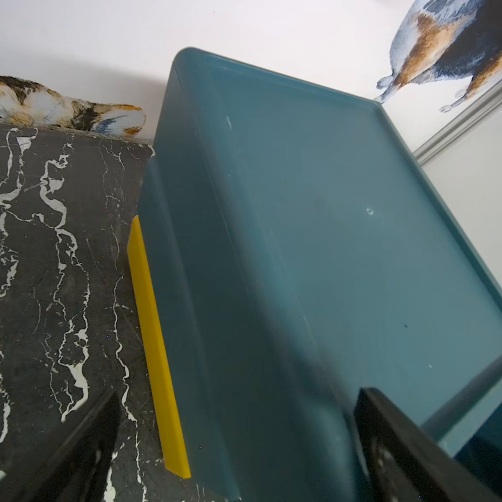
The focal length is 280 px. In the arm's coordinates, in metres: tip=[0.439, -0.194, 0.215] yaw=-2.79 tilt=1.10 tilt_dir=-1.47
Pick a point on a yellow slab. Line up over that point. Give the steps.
Yellow slab: pixel (176, 462)
Where the gripper would land: (137, 424)
Gap right in the picture ≈ 0.022 m
Gap up in the picture ≈ -0.024 m
Picture right, in the arm's axes = (cos(yaw), sin(yaw)) = (cos(-2.79), sin(-2.79)) = (-0.939, -0.344)
Picture up, in the arm's axes = (-sin(yaw), cos(yaw)) = (0.344, -0.939)
Move = gap right × picture right + gap up × picture up = 0.022 × (-0.939, -0.344) + (-0.024) × (0.344, -0.939) = (-0.029, 0.015) m
Goal = tip + move = (0.439, -0.194) + (-0.029, 0.015) = (0.410, -0.179) m
Length of the move = √((-0.029)² + 0.015²) = 0.033 m
Lined up to begin with (within 0.02 m)? 0.033 ≥ 0.02, so no
